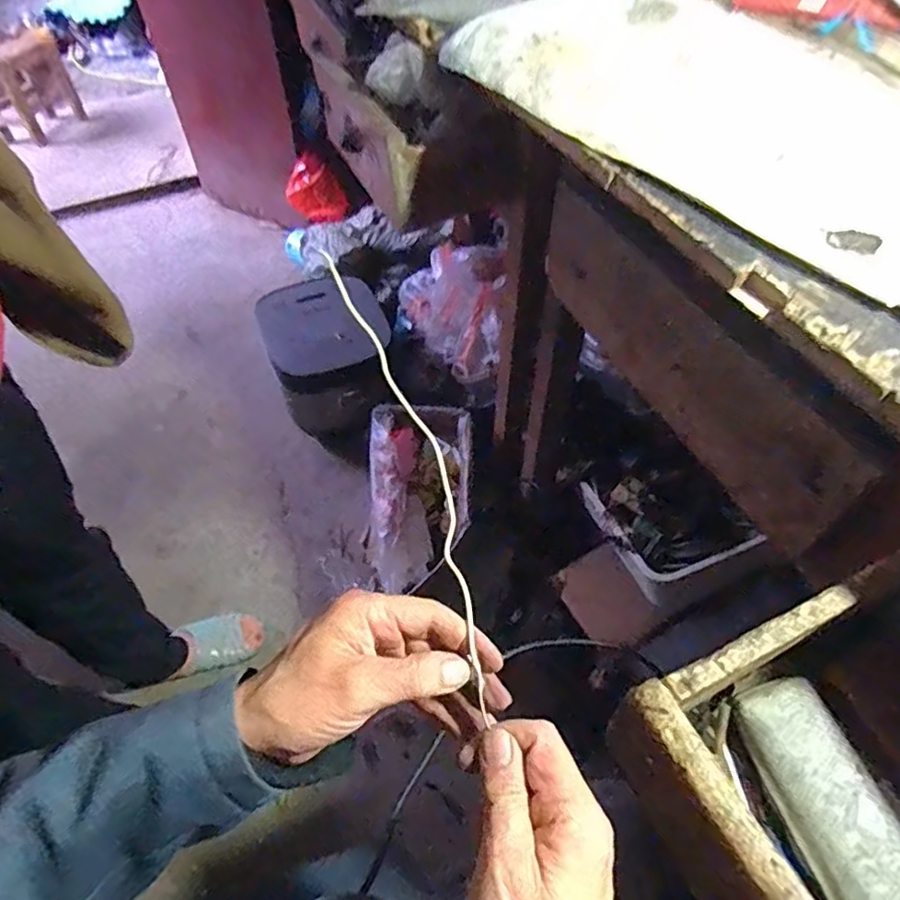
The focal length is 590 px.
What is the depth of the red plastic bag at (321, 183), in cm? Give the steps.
Opposite edges: (294, 162), (347, 216)
Real size ≈ 20.5 cm
Size in the image = √((347 - 294)² + (216 - 162)²) = 76 px
Distance = focal length × real size / size in the image = 590 × 20.5 / 76 = 159.1 cm
